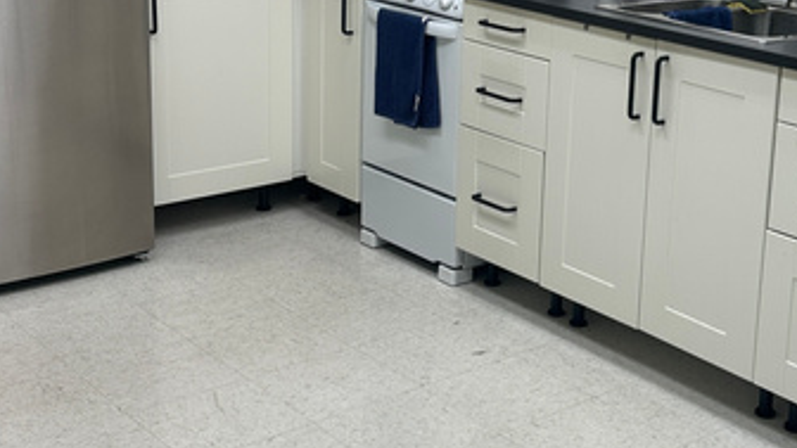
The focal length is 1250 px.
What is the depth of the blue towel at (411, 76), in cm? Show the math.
Edge pixels: (408, 12), (406, 128)
Real size ≈ 36.4 cm
Apparent size = √((408 − 406)² + (128 − 12)²) = 116 px
Distance from the camera = focal length × real size / apparent size = 1250 × 36.4 / 116 = 392.2 cm
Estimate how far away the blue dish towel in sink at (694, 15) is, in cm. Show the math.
Edge pixels: (664, 15), (732, 15)
Real size ≈ 20.0 cm
Apparent size = 732 − 664 = 68 px
Distance from the camera = focal length × real size / apparent size = 1250 × 20.0 / 68 = 367.6 cm
